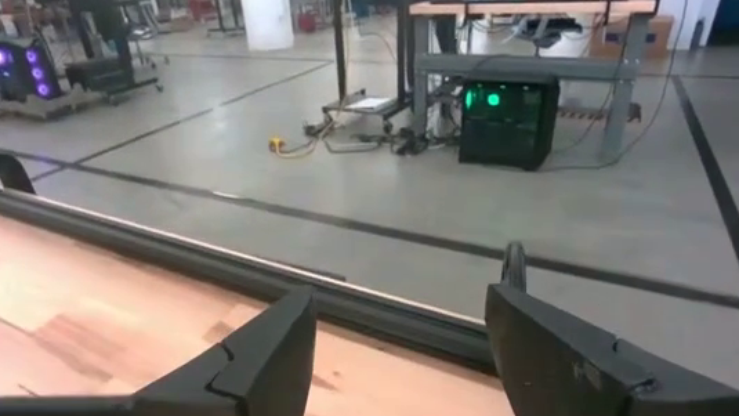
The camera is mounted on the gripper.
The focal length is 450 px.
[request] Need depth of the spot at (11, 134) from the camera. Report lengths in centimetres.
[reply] 364.9 cm.
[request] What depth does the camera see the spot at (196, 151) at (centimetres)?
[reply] 309.5 cm.
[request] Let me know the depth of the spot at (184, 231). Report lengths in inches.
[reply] 84.5 in.
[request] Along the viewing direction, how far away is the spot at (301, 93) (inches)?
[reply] 166.2 in.
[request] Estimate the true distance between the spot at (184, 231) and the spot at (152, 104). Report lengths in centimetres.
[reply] 261.8 cm.
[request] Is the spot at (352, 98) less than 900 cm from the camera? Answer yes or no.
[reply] Yes.
